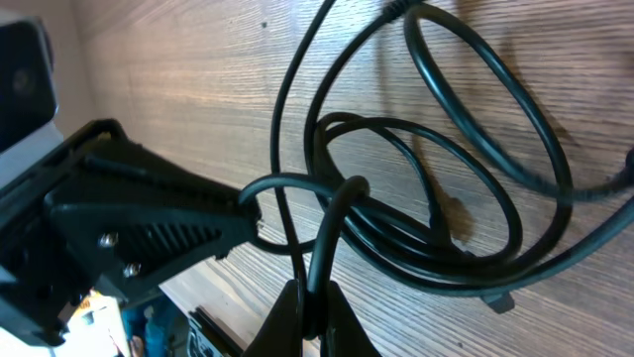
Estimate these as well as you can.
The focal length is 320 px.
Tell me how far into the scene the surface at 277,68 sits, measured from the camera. The camera is 27.5 centimeters from the surface at 277,68.
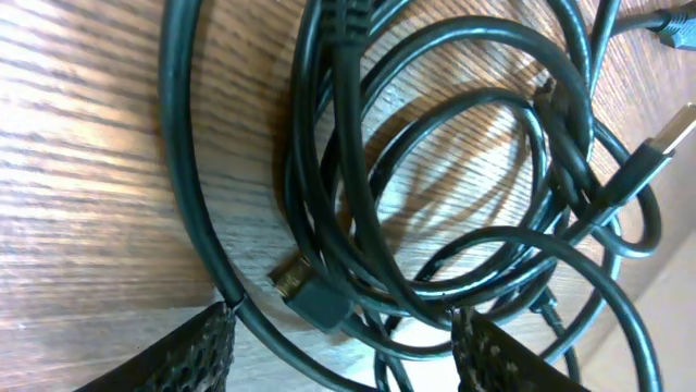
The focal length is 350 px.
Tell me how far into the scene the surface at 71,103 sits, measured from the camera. The camera is 6.1 centimeters from the surface at 71,103.
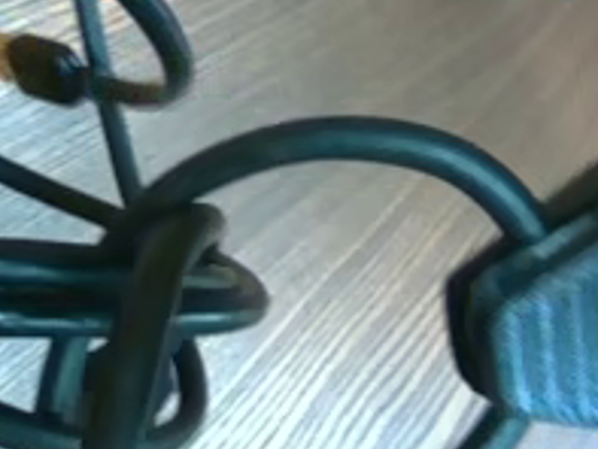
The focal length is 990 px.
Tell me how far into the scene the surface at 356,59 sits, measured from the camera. The camera is 41.4 centimeters from the surface at 356,59.
